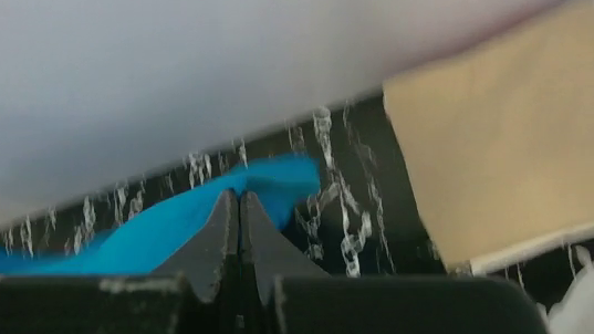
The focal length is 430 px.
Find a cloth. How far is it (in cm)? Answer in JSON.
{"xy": [491, 121], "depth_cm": 43.2}
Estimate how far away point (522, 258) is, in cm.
46.3
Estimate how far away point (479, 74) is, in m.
0.465
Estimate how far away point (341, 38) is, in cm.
51.5
